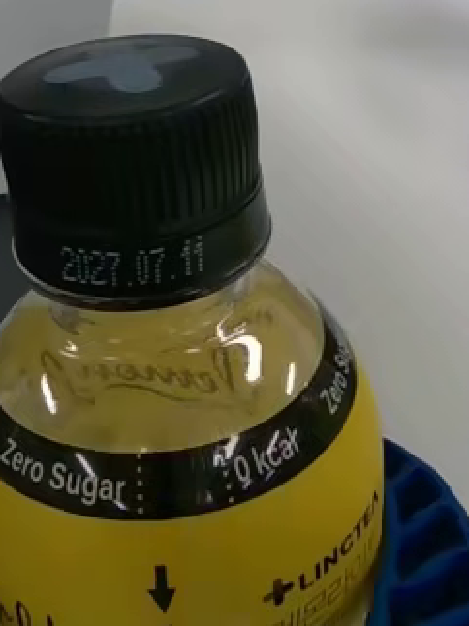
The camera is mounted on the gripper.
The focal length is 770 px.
In camera coordinates, the black cap located at 128,138 has a depth of 8.7 cm.
The point at 138,0 sits 85.5 cm from the camera.
Looking at the point at 340,188 and the point at 148,528, what sits nearer the lens is the point at 148,528.
Relative to the camera, the point at 425,250 sits at a depth of 42.7 cm.
